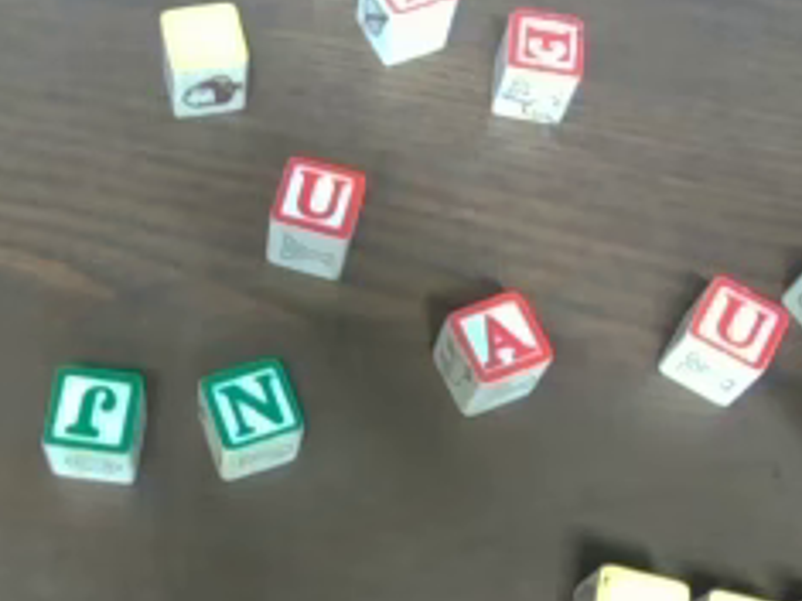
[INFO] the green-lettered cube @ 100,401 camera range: 37.5 centimeters
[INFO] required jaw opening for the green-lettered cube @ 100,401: 3.1 centimeters
